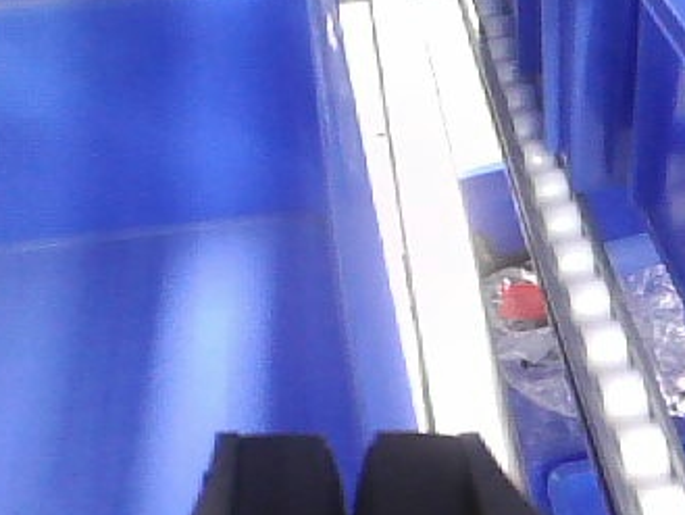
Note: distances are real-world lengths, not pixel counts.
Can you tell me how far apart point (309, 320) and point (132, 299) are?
0.330 ft

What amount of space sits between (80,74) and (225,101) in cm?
7.8

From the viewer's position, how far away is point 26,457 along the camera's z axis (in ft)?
1.60

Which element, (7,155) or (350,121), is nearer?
(350,121)

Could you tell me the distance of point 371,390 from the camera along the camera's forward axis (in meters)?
0.31

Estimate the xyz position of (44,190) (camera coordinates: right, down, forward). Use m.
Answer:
(-0.169, -0.038, 0.586)

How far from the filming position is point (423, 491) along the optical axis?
0.351ft

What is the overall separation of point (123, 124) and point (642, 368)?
30.4 centimetres

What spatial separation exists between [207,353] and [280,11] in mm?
178

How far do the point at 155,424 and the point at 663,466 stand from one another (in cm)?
23.8

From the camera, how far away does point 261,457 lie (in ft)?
0.37

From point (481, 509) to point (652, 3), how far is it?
0.41 metres

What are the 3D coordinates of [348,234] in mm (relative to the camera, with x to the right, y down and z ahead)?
(2, -8, 374)

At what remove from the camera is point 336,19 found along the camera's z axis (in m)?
0.50

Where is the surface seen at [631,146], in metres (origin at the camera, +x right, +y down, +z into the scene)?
(0.164, -0.063, 0.584)

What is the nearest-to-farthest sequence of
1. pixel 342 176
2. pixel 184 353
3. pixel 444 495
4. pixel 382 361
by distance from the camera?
pixel 444 495 → pixel 382 361 → pixel 342 176 → pixel 184 353

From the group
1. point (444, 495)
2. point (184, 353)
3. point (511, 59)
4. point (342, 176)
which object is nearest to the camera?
point (444, 495)

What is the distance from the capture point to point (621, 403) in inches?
20.09

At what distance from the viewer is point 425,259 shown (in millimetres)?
612

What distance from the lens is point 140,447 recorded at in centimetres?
49.0

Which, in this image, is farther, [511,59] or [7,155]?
[511,59]

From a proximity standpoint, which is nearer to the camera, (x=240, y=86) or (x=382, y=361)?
(x=382, y=361)

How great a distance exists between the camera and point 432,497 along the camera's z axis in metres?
0.11
